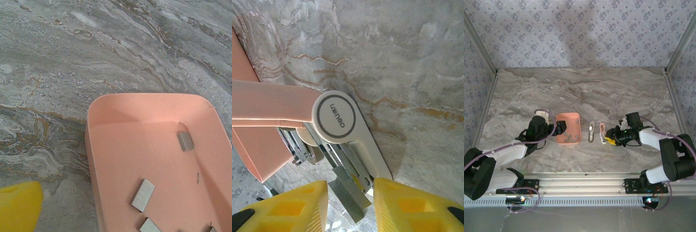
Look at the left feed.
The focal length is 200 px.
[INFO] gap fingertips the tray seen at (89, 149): 57 mm
